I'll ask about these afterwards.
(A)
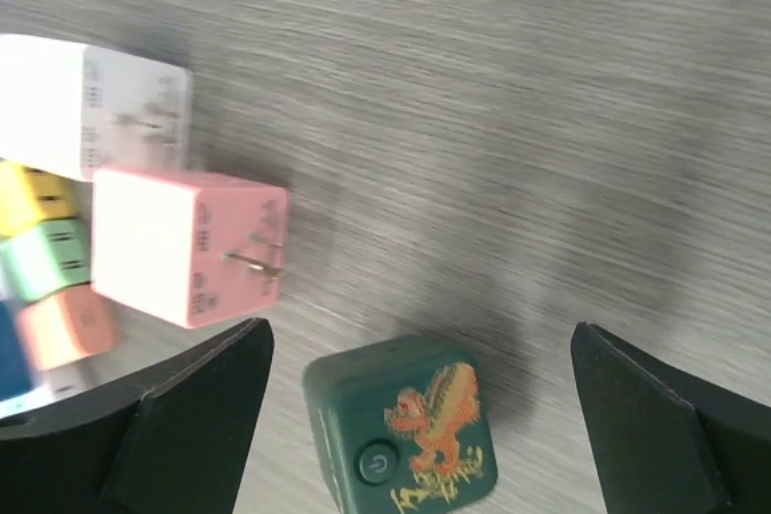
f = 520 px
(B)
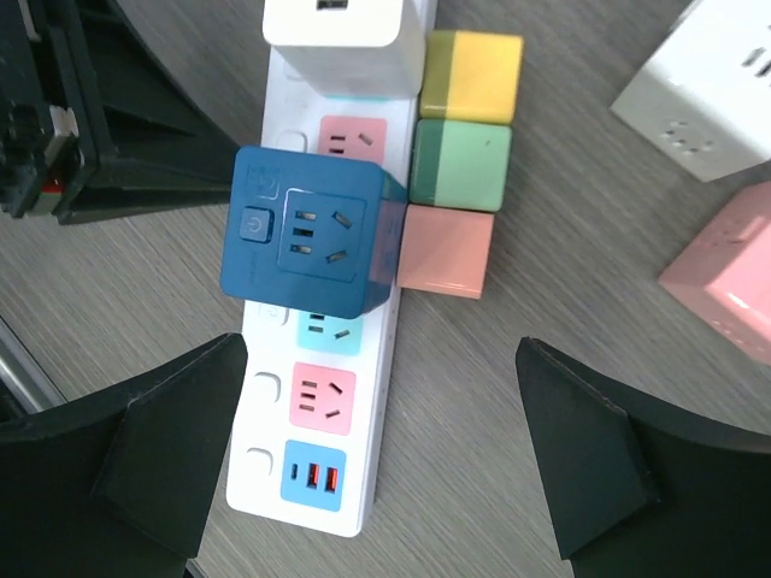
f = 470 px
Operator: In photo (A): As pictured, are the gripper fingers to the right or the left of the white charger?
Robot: right
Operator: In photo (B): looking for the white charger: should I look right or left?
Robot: right
